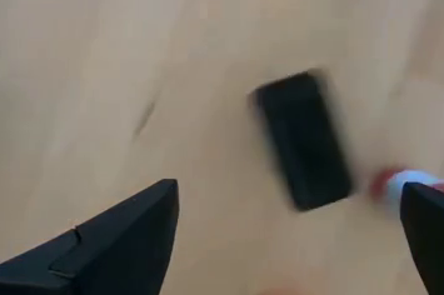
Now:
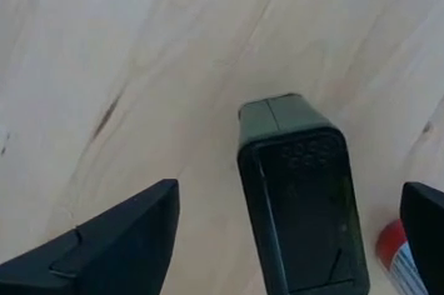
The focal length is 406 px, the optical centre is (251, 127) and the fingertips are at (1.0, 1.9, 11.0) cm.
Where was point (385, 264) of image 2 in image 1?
[377, 198]
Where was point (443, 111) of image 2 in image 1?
[405, 78]
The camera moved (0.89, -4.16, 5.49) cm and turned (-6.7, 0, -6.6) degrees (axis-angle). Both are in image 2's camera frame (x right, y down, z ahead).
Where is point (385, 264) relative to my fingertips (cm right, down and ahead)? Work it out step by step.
In image 1: (377, 198)
Lens distortion: small
With the camera's turn undone = (377, 198) rotated by (6.7, 0, 6.6) degrees = (369, 164)
Shift in y = 164 - 264 = -100 px
Pixels from centre = 164 - 127 = 37 px
Depth = (focal length * move down - pixels from centre * move ahead) / shift = (406 * (-4.16) - 37 * 5.49) / (-100) = (-1688.96 - 203.13) / (-100) = -1892.09 / (-100) = 18.9 cm
Right of the camera = (x - centre x) * depth / focal length = (385 - 251) * 18.9 / 406 = 6.2 cm
Down from the camera = (y - centre y) * depth / focal length = (264 - 127) * 18.9 / 406 = 6.4 cm
Offset = (right, down, depth) - fingertips = (6.2, 6.4, 18.9) - (1.0, 1.9, 11.0) = (5.2, 4.5, 7.9) cm
Between the fingers? no
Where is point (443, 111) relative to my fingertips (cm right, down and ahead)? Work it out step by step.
In image 1: (405, 78)
Lens distortion: small
With the camera's turn undone = (405, 78) rotated by (6.7, 0, 6.6) degrees = (415, 48)
Shift in y = 48 - 111 = -63 px
Pixels from centre = 48 - 127 = -79 px
Depth = (focal length * move down - pixels from centre * move ahead) / shift = (406 * (-4.16) - (-79) * 5.49) / (-63) = (-1688.96 - (-433.71)) / (-63) = -1255.25 / (-63) = 19.9 cm
Right of the camera = (x - centre x) * depth / focal length = (443 - 251) * 19.9 / 406 = 9.4 cm
Down from the camera = (y - centre y) * depth / focal length = (111 - 127) * 19.9 / 406 = -0.8 cm
Offset = (right, down, depth) - fingertips = (9.4, -0.8, 19.9) - (1.0, 1.9, 11.0) = (8.4, -2.7, 8.9) cm
Between the fingers? no
